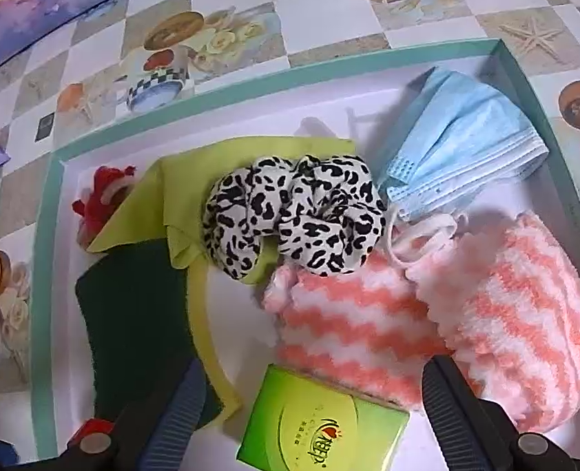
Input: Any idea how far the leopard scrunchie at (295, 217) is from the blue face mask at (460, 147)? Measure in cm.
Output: 8.5 cm
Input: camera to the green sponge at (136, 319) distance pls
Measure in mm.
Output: 190 mm
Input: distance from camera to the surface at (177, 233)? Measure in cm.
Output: 19.3 cm
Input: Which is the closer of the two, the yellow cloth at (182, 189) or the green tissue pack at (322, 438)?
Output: the green tissue pack
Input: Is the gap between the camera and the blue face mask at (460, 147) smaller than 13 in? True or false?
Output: true
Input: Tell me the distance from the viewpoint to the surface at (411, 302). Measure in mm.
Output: 180 mm
